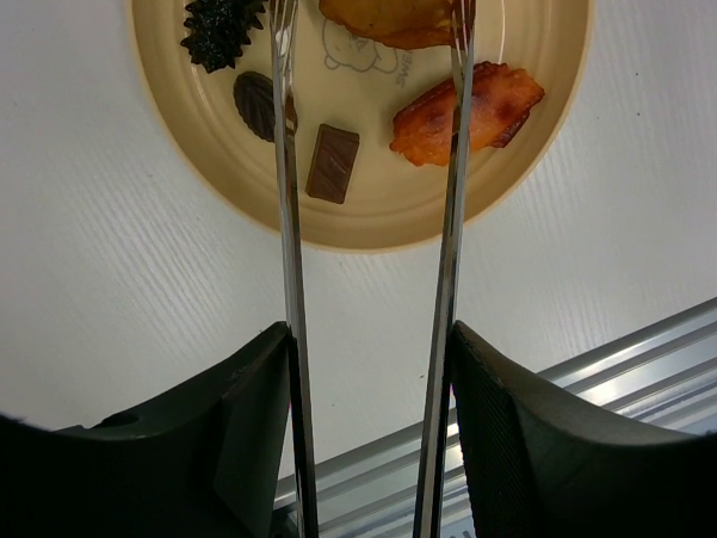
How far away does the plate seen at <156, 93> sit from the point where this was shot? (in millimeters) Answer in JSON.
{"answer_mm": 205}

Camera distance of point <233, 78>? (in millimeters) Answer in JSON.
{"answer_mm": 220}

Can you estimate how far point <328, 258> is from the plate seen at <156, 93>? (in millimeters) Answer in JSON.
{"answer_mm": 118}

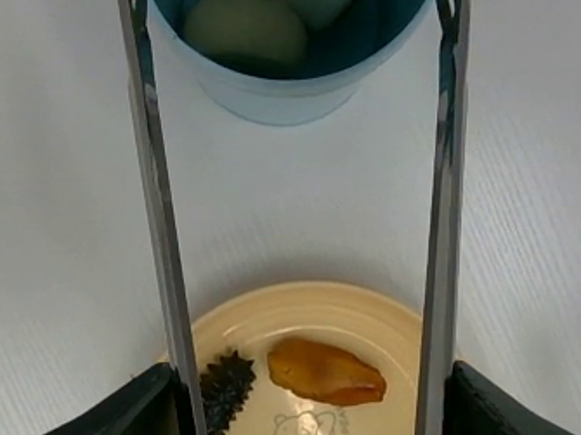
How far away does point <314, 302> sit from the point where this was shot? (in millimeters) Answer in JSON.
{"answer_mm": 367}

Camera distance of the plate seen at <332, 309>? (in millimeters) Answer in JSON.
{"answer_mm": 371}

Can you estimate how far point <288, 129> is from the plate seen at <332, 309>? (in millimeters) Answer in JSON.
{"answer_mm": 101}

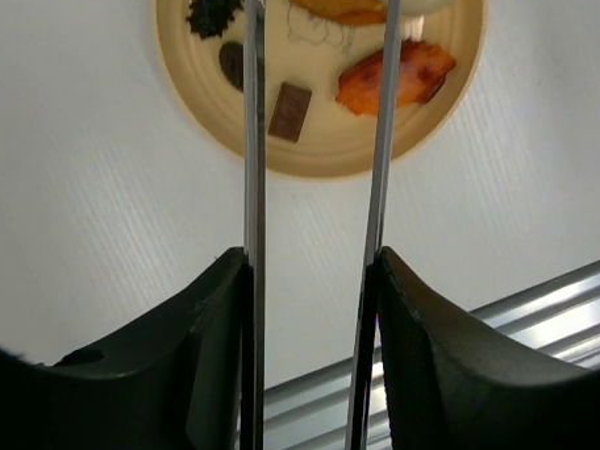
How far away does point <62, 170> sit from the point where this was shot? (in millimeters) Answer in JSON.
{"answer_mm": 345}

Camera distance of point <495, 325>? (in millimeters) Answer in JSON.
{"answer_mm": 385}

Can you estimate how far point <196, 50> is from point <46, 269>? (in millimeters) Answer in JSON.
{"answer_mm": 186}

